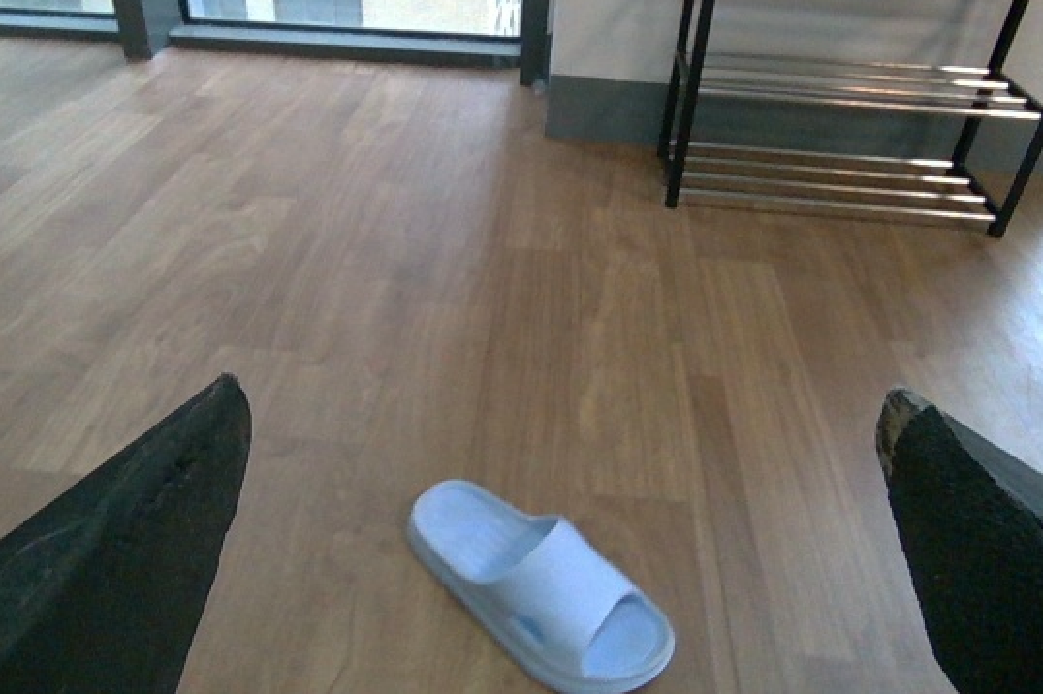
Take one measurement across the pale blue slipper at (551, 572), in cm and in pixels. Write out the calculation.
True size ≈ 10.0 cm
Endpoints: (491, 632), (585, 539)
Size in pixels = √((585 - 491)² + (632 - 539)²) = 132 px
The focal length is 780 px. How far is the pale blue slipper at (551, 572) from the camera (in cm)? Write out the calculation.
Distance = focal length × true size / size in pixels = 780 × 10.0 / 132 = 59.1 cm
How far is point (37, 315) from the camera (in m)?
0.938
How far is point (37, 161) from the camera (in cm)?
130.6
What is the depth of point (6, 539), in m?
0.069
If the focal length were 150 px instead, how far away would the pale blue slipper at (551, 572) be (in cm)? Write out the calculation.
Distance = focal length × true size / size in pixels = 150 × 10.0 / 132 = 11.4 cm
